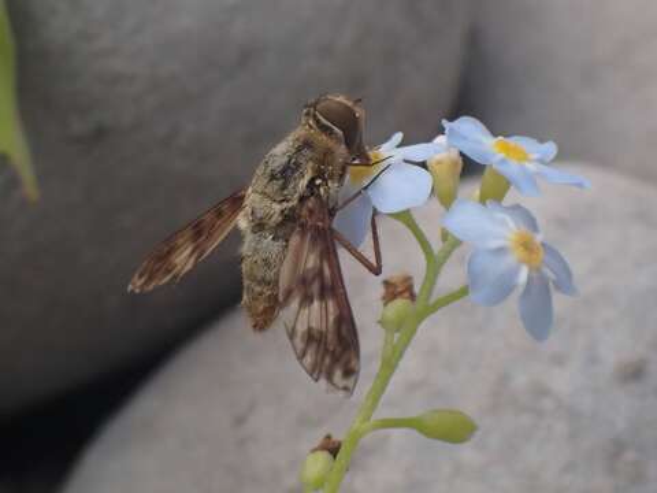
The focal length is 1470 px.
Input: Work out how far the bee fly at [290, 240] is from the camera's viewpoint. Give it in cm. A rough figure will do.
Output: Estimated at 8 centimeters.
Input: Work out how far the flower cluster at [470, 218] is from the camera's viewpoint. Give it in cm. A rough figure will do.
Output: The camera is 7 centimeters from the flower cluster at [470, 218].
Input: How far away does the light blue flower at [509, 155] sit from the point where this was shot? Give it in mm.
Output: Looks like 71 millimeters.
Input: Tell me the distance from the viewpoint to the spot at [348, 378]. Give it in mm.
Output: Approximately 67 millimeters.
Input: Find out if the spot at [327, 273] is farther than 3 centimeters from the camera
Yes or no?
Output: yes
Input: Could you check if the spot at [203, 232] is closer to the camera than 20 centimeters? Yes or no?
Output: yes
